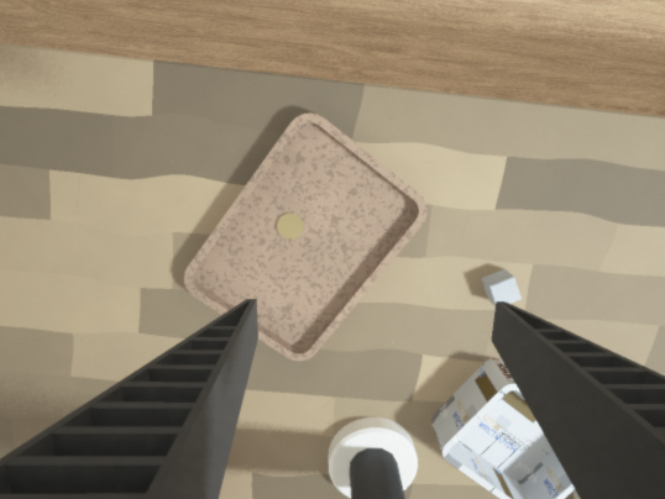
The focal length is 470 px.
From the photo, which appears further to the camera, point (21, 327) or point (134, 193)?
point (21, 327)

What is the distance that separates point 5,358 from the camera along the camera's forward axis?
45.1cm

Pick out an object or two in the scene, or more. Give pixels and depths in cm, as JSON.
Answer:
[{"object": "tray", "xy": [329, 247], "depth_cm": 42.3}, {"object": "coin", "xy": [289, 226], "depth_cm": 41.6}, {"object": "block", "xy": [501, 287], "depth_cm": 41.4}]

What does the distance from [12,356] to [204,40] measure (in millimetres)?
738

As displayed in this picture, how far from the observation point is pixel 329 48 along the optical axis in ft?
3.19

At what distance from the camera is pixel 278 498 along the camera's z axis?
0.50m

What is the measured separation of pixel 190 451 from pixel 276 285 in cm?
34.9

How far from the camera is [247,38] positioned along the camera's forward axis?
3.169 feet

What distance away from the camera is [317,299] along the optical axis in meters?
0.44

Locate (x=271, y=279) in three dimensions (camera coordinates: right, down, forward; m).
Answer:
(-0.056, 0.028, 0.431)

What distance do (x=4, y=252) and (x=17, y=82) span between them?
14.7 centimetres

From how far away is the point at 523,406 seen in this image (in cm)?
47.1

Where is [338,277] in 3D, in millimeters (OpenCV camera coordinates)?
(5, 26, 431)

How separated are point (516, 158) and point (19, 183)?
1.403 feet

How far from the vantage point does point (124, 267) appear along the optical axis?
42.8 centimetres

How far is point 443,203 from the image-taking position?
417 mm
